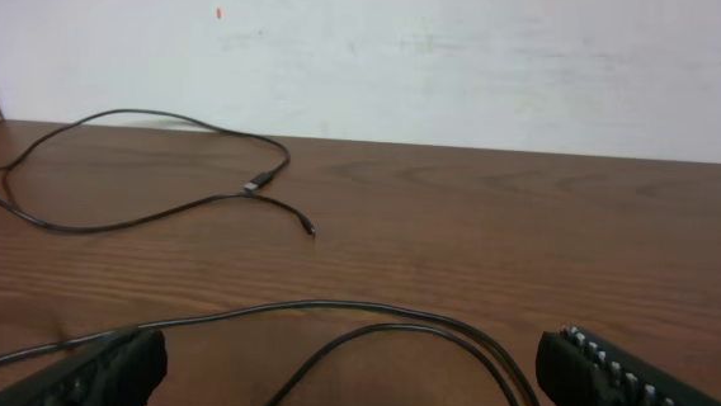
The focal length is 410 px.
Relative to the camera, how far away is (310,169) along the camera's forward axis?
20.83 inches

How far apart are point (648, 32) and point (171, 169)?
2.071 ft

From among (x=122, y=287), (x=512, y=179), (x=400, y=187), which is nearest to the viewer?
(x=122, y=287)

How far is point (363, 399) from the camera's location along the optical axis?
0.263 meters

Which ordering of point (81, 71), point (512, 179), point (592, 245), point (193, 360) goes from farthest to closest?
point (81, 71) → point (512, 179) → point (592, 245) → point (193, 360)

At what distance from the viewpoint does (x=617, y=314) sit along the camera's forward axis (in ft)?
1.117

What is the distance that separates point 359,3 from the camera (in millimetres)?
524

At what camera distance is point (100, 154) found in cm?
53.4

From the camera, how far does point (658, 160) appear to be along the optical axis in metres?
0.617

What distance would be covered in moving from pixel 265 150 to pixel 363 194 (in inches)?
6.78

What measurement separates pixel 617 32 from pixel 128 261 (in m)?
0.625

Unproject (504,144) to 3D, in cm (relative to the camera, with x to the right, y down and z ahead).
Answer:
(21.3, -8.7, 61.3)

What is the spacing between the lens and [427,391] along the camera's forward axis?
270mm

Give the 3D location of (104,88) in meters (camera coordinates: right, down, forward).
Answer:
(-0.373, -0.168, 0.592)

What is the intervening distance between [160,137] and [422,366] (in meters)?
0.493

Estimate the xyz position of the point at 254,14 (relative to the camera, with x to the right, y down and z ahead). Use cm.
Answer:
(-13.9, -24.6, 53.6)

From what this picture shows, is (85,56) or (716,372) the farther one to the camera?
(85,56)

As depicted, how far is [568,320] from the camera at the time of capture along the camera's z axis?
331mm

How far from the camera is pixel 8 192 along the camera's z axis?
443 millimetres

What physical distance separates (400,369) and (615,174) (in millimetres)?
456

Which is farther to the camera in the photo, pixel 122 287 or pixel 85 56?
pixel 85 56

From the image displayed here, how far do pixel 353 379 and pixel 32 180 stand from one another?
446 millimetres
